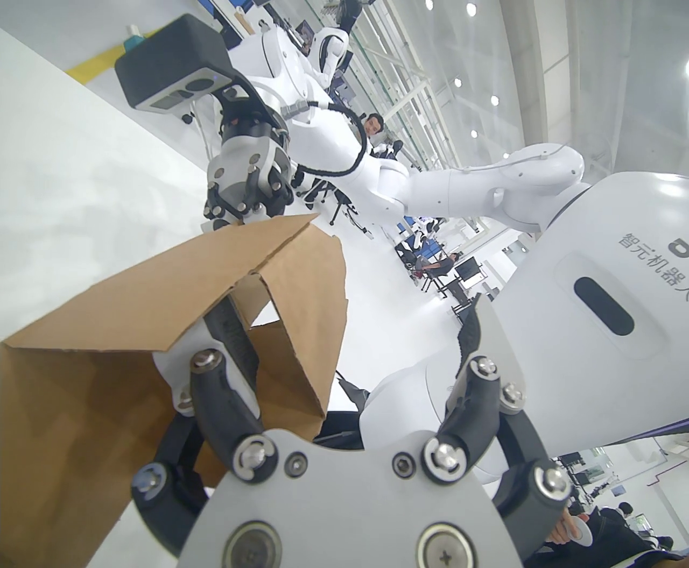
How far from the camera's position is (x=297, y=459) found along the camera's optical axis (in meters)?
0.058

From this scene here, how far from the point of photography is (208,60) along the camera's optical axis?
14.0cm

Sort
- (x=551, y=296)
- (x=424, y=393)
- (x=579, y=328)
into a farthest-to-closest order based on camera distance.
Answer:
1. (x=424, y=393)
2. (x=551, y=296)
3. (x=579, y=328)

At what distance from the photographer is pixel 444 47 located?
15.435 ft

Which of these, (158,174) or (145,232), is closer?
(145,232)

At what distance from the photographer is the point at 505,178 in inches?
15.97

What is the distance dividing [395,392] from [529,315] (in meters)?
0.246

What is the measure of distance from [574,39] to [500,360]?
575.3cm

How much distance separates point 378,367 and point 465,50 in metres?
5.933

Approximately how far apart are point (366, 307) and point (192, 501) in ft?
9.104

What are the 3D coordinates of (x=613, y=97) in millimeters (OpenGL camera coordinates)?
(3832, 2742, -3300)

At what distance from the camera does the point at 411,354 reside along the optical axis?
2.974m

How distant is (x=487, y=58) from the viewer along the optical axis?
444.5 centimetres

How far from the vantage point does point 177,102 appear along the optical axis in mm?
170

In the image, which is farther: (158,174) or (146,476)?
(158,174)

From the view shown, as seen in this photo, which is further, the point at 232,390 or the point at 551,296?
the point at 551,296

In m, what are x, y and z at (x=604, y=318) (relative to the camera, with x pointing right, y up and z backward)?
(0.256, -0.035, -0.245)

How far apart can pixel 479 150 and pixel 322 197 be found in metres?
4.574

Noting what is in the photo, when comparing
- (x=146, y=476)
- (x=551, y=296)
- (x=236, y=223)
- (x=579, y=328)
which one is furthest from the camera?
(x=551, y=296)

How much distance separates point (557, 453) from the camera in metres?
0.320

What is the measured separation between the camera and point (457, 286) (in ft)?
19.148

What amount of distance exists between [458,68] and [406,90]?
1070mm

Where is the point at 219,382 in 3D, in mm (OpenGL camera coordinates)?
(-39, -29, -75)
